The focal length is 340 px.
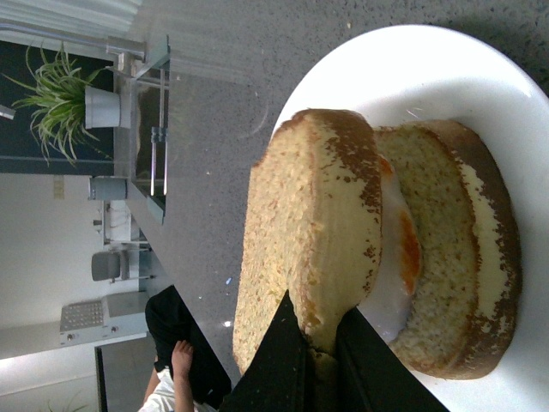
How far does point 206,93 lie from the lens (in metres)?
0.49

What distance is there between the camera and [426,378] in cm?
14.7

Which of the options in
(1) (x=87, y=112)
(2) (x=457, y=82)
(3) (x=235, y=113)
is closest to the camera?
(2) (x=457, y=82)

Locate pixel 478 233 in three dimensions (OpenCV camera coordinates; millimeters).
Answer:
(66, 7, 110)

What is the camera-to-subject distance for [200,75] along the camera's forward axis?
511 millimetres

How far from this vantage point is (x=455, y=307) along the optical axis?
0.12 m

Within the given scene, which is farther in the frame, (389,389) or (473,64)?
(473,64)

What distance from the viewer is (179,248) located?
24.72 inches

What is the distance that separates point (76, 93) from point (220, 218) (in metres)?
1.18

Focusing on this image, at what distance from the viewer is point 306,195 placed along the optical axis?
0.261 feet

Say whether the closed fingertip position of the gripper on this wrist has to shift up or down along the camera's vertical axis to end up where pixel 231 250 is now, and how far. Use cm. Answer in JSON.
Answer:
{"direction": "down", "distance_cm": 2.5}

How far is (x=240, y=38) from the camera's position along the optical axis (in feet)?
1.22

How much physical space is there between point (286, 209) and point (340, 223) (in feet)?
0.08

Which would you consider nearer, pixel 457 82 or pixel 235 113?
pixel 457 82

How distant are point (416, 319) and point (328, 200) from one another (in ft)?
0.26

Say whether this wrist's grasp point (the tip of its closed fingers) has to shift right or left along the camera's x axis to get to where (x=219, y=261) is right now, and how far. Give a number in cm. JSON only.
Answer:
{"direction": "left", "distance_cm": 8.0}

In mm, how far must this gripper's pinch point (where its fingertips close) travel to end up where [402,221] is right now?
51

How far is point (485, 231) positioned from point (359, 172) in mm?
60

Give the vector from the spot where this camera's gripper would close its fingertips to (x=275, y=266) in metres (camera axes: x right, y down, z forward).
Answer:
(-0.008, -0.004, 0.011)

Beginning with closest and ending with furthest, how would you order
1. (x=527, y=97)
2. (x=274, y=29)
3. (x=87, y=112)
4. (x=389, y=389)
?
(x=389, y=389), (x=527, y=97), (x=274, y=29), (x=87, y=112)

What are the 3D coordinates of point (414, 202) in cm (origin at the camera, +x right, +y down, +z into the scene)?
(5.2, -0.3, 12.8)

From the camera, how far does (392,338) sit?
135mm

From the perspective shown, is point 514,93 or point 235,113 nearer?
point 514,93

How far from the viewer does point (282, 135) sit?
11.3 centimetres

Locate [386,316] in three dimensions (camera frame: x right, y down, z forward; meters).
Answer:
(0.043, 0.041, 0.131)

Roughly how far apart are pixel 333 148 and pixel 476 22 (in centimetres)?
11.4

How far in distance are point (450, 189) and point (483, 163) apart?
0.044 ft
